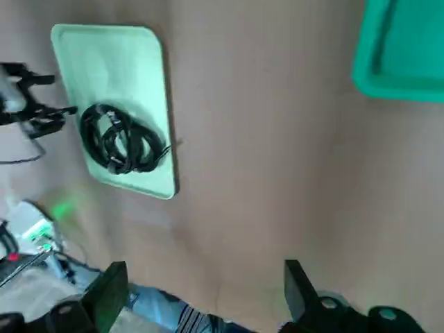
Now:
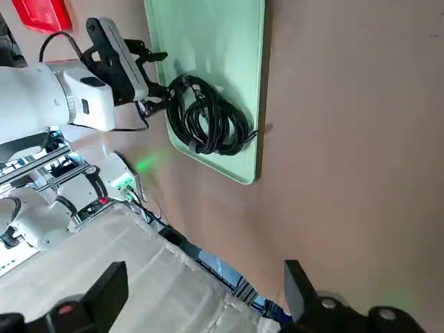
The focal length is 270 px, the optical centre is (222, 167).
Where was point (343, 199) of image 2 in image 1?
[248, 189]
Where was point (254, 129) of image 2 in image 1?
[167, 145]
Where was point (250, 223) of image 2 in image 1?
[179, 236]
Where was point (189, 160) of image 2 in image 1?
[110, 189]
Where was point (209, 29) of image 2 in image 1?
[116, 65]
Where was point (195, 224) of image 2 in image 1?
[125, 257]
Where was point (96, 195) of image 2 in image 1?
[4, 251]
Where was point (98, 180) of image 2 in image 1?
[6, 233]
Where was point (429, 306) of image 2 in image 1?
[324, 261]
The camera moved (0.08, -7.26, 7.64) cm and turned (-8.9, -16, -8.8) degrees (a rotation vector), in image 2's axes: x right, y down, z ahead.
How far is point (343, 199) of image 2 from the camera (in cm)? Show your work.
Match in image 1: (248, 189)
Lens distortion: small
Corrected for the turn = (248, 189) rotated by (8.9, 16, 8.8) degrees = (327, 157)
Parallax in y = 157 - 199 = -42 px
Pixels from centre = 157 - 167 = -10 px
Depth = (focal length * move down - pixels from centre * move ahead) / parallax = (270 * (-7.26) - (-10) * 7.64) / (-42) = (-1960.2 - (-76.4)) / (-42) = -1883.8 / (-42) = 44.9 cm
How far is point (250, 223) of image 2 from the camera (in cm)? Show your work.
Match in image 1: (179, 236)
Lens distortion: small
Corrected for the turn = (179, 236) rotated by (8.9, 16, 8.8) degrees = (248, 191)
Parallax in y = 191 - 223 = -32 px
Pixels from centre = 191 - 167 = 24 px
Depth = (focal length * move down - pixels from centre * move ahead) / parallax = (270 * (-7.26) - 24 * 7.64) / (-32) = (-1960.2 - 183.36) / (-32) = -2143.56 / (-32) = 67.0 cm
